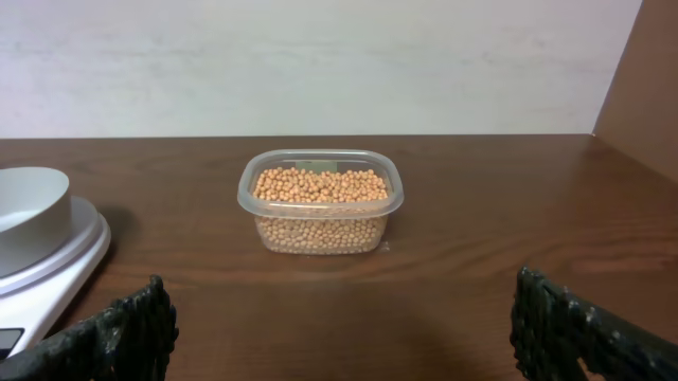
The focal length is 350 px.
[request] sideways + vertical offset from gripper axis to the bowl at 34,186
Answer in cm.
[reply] left by 28.9, then down by 6.2
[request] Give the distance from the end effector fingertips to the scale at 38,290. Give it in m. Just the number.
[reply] 0.307
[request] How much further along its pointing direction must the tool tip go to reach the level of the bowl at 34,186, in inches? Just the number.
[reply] 8.7
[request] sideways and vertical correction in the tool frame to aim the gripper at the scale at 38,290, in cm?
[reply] left by 24.3, then down by 12.0
